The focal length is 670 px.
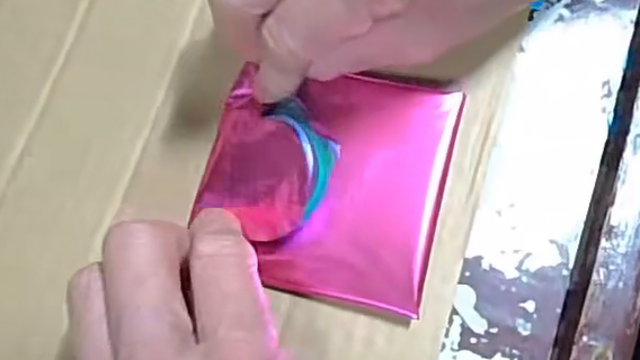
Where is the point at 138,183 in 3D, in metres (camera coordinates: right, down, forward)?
(-0.072, 0.002, 0.266)

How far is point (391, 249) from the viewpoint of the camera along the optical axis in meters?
0.257

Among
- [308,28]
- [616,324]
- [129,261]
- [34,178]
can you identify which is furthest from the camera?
[34,178]

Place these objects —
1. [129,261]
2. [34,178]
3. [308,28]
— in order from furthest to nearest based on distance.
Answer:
[34,178] > [308,28] > [129,261]

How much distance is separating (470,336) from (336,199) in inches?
2.88

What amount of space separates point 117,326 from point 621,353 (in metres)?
0.171

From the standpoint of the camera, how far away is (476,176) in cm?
26.3

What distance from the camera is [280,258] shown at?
255mm

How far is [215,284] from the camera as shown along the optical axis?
19.7cm

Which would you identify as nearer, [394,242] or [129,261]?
[129,261]

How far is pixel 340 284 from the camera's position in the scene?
25.0 centimetres

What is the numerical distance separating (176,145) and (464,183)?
0.117 m

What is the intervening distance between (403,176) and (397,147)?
1.2 cm

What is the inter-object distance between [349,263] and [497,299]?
5.8 centimetres

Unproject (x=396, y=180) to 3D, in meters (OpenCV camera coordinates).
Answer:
(0.030, 0.000, 0.266)

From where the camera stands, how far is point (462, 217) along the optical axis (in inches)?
10.17

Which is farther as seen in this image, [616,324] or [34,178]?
[34,178]

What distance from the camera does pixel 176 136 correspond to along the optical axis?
10.77 inches

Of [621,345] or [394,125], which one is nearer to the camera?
[621,345]

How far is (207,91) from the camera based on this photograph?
27.5 centimetres

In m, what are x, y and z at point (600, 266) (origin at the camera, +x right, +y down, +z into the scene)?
(0.103, 0.032, 0.246)

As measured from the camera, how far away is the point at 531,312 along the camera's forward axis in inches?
10.01

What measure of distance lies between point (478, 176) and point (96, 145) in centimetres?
15.4
